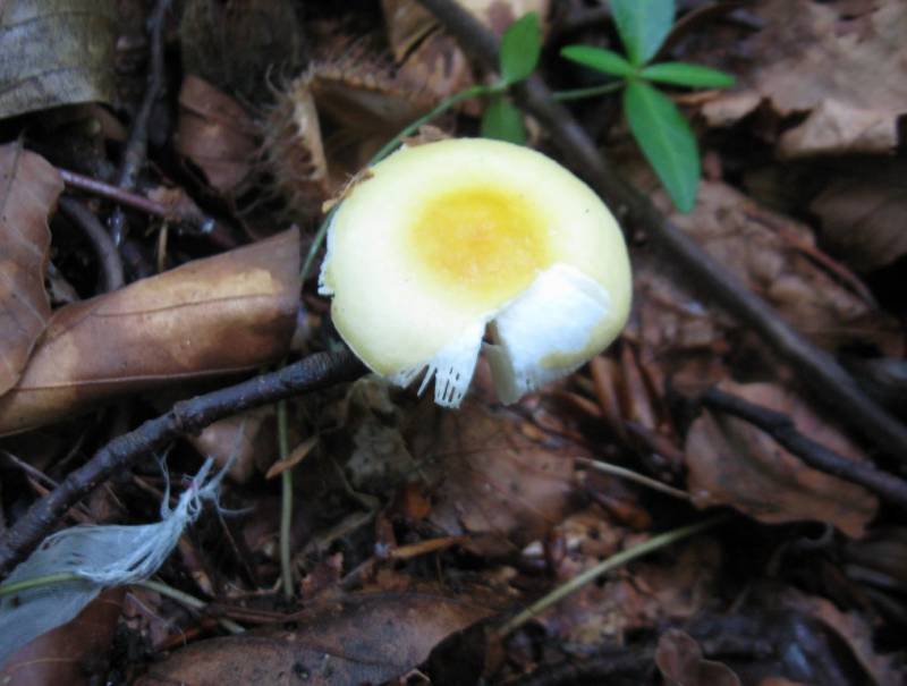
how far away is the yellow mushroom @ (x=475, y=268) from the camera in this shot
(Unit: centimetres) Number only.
15.7
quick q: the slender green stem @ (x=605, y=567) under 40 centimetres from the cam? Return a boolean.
True
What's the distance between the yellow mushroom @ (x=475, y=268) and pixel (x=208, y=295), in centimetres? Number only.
4.6
